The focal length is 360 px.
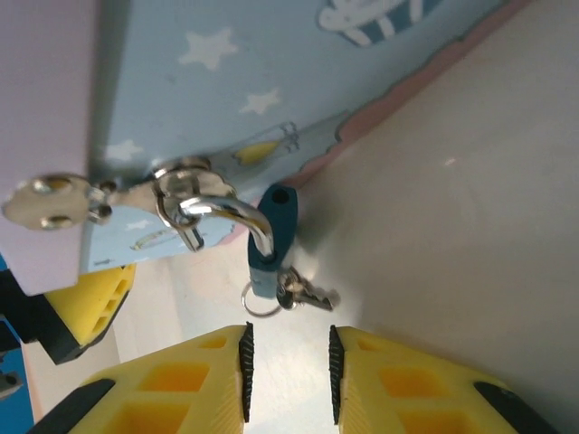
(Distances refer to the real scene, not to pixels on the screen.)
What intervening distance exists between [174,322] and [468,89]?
242 mm

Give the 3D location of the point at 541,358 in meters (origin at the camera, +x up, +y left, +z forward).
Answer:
(-0.024, -0.043, 0.060)

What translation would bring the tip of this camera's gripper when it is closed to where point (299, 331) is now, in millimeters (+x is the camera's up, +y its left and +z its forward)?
(-5, -3, 26)

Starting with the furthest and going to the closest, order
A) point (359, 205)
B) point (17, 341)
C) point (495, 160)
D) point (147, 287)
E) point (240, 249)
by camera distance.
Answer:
1. point (147, 287)
2. point (17, 341)
3. point (240, 249)
4. point (359, 205)
5. point (495, 160)

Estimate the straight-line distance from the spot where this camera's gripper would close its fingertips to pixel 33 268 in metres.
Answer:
0.073

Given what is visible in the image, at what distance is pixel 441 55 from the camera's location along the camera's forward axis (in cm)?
6.2

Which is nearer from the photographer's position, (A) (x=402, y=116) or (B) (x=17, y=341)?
(A) (x=402, y=116)

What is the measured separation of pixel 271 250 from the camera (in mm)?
87

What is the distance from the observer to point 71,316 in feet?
0.632

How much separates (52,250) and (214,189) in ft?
0.152

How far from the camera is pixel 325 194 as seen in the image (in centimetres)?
9.9

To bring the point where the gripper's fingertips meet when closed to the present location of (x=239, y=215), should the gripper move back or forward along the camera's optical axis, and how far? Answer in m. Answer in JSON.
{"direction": "back", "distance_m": 0.018}

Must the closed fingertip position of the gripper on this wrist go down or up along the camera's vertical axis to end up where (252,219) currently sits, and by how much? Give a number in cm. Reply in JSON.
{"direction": "up", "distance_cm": 3.3}

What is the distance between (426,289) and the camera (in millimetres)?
77

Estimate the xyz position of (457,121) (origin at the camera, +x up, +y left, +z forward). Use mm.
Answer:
(18, -31, 66)

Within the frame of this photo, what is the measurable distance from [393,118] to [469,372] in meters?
0.054

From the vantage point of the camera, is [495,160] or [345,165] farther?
[345,165]

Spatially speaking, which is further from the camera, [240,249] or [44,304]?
[44,304]

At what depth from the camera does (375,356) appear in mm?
74

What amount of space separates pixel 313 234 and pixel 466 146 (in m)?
0.051

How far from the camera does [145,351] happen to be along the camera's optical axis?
0.369 metres

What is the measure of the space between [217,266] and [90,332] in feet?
0.283

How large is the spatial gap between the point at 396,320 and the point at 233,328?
0.129 ft

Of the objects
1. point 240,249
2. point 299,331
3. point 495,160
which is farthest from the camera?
point 240,249

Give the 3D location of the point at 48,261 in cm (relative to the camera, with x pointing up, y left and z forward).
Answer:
(-1.2, 6.4, 9.5)

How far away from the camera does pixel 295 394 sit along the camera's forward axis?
12.9cm

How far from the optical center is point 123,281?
201mm
